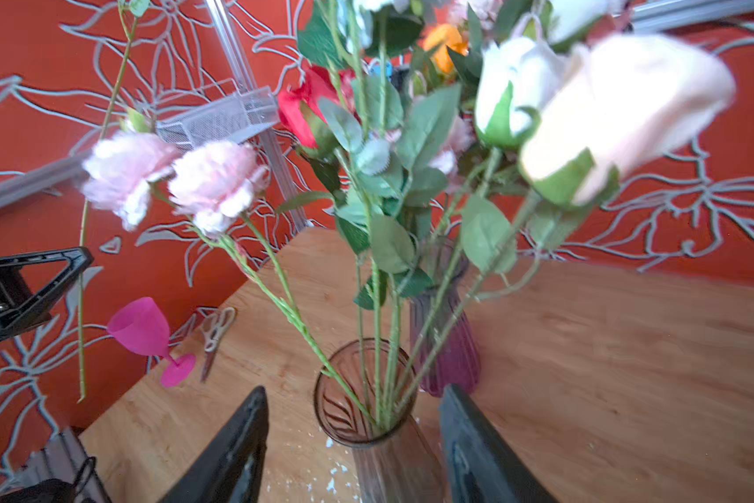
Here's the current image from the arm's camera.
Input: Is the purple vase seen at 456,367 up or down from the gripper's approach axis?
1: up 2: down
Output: 2
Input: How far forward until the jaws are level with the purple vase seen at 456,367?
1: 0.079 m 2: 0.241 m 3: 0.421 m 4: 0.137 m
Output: 2
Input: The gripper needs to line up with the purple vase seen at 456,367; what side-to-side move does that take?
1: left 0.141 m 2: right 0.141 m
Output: 2
